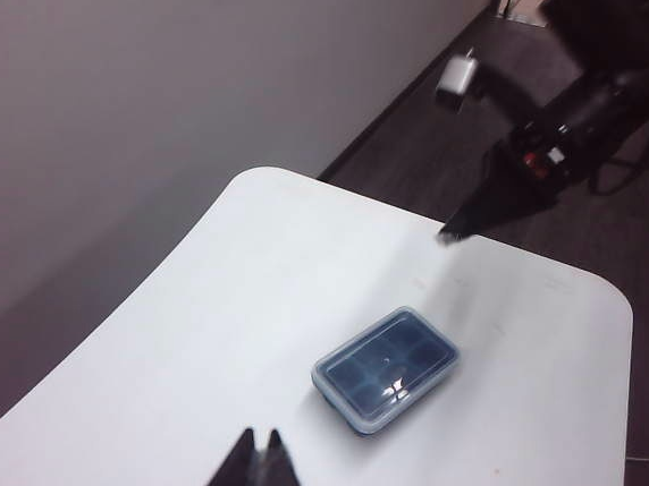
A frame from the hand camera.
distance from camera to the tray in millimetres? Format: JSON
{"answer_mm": 408}

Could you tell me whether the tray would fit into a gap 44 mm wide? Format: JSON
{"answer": false}

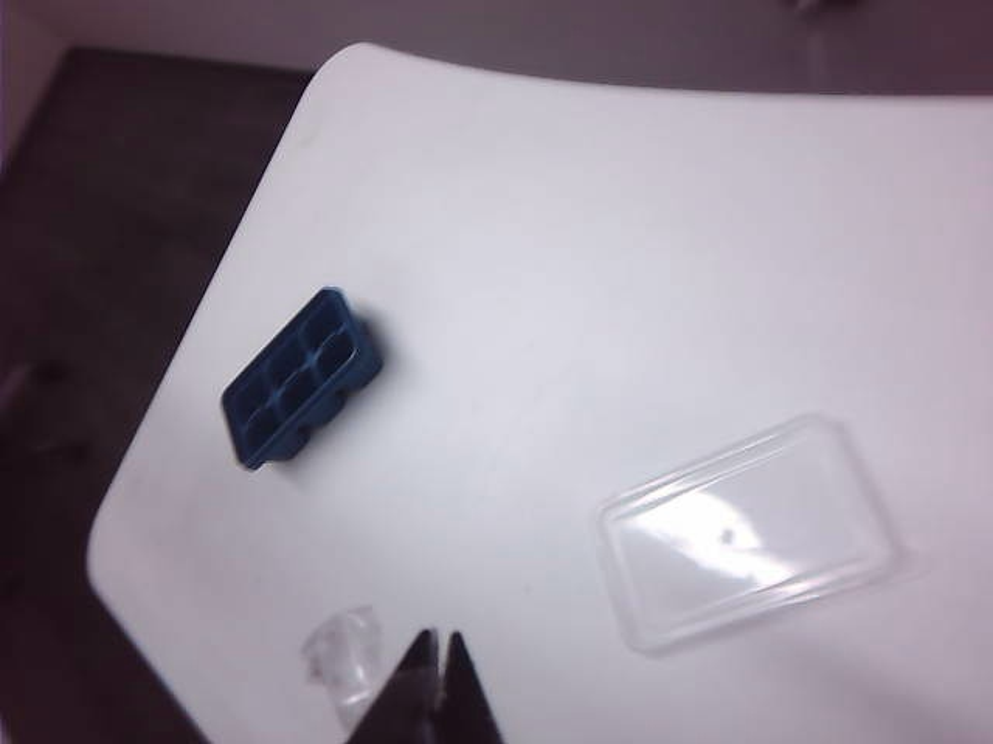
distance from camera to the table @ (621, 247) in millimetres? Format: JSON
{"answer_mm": 369}

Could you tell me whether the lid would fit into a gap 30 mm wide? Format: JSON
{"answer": false}

